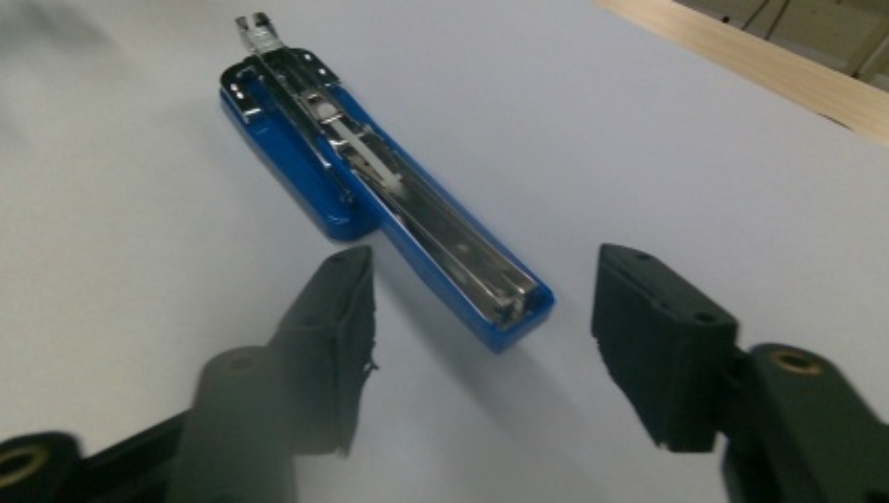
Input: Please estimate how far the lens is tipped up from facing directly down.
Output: 37 degrees
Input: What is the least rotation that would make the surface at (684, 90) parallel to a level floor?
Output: 0 degrees
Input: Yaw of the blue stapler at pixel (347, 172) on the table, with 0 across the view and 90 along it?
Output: 51 degrees
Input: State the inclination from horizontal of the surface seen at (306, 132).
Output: 67 degrees
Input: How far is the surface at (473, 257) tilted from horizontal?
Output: 11 degrees
